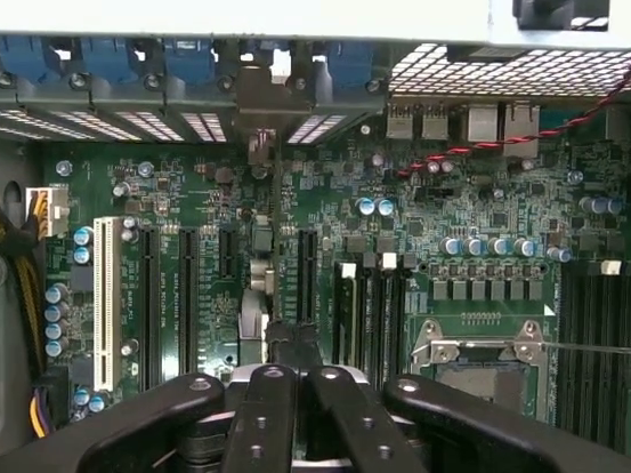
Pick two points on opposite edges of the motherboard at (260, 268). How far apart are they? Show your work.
True size ~ 27.5 cm
Edge pixels: (47, 267), (567, 270)
Size in pixels = sqrt((567 - 47)**2 + (270 - 267)**2) = 520 px
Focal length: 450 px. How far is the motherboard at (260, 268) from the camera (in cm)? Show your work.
Distance from the camera = focal length * true size / size in pixels = 450 * 27.5 / 520 = 23.8 cm
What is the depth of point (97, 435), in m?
0.081
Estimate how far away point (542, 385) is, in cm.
24.2
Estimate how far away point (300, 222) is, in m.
0.235
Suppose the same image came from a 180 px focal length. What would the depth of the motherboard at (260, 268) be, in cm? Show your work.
Distance from the camera = focal length * true size / size in pixels = 180 * 27.5 / 520 = 9.5 cm
